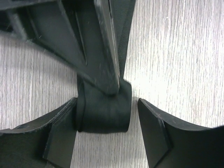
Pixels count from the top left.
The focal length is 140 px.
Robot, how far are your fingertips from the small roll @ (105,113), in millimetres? My estimate: 17 millimetres.
